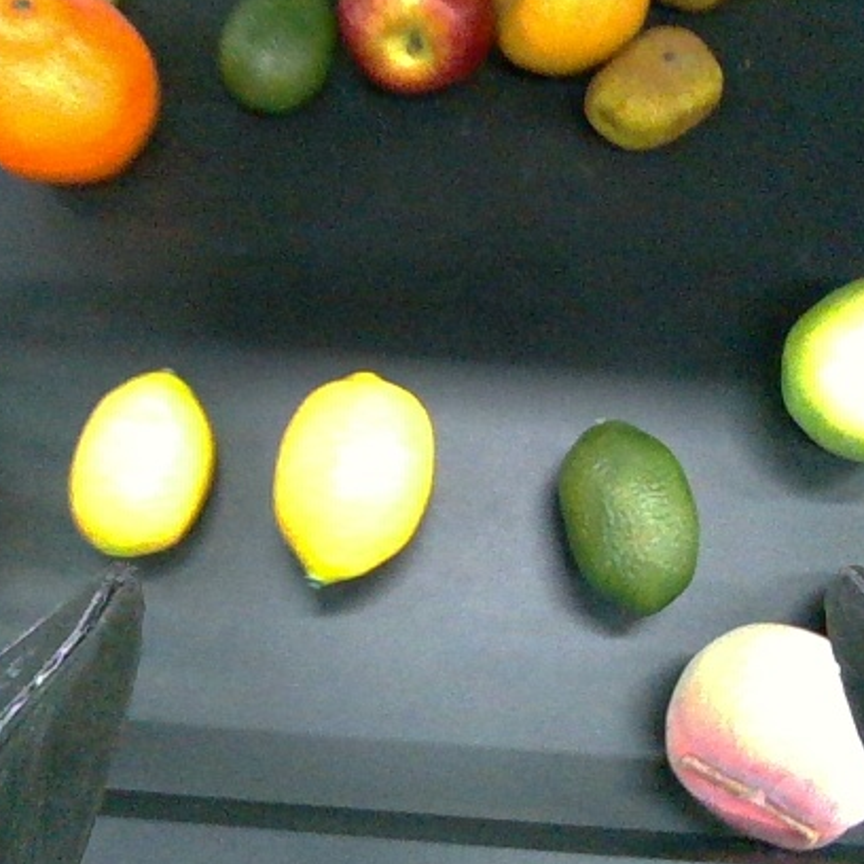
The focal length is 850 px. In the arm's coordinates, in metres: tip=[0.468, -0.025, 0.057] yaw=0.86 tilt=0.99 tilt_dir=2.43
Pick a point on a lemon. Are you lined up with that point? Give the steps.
Lemon: pixel (354, 452)
Where the gripper would land if it went straight down: (419, 755)
Error right in the picture ≈ -0.026 m
Error up in the picture ≈ 0.101 m
Picture right, in the arm's axes = (cos(yaw), sin(yaw)) = (cos(0.86), sin(0.86)) = (0.652, 0.758)
Picture up, in the arm's axes = (-sin(yaw), cos(yaw)) = (-0.758, 0.652)
Move = error right × picture right + error up × picture up = -0.026 × (0.652, 0.758) + 0.101 × (-0.758, 0.652) = (-0.094, 0.046) m
New position = tip + move = (0.468, -0.025) + (-0.094, 0.046) = (0.374, 0.021) m
Length of the move = √((-0.094)² + 0.046²) = 0.105 m
Lined up (within 0.02 m)? 0.105 ≥ 0.02, so no
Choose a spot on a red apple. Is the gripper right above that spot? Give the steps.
Red apple: pixel (416, 1)
Where the gripper would land if it went straight down: (419, 755)
Error right in the picture ≈ -0.006 m
Error up in the picture ≈ 0.329 m
Picture right, in the arm's axes = (cos(yaw), sin(yaw)) = (cos(0.86), sin(0.86)) = (0.652, 0.758)
Picture up, in the arm's axes = (-sin(yaw), cos(yaw)) = (-0.758, 0.652)
Move = error right × picture right + error up × picture up = -0.006 × (0.652, 0.758) + 0.329 × (-0.758, 0.652) = (-0.253, 0.210) m
New position = tip + move = (0.468, -0.025) + (-0.253, 0.210) = (0.215, 0.185) m
Length of the move = √((-0.253)² + 0.210²) = 0.329 m
Lined up (within 0.02 m)? 0.329 ≥ 0.02, so no
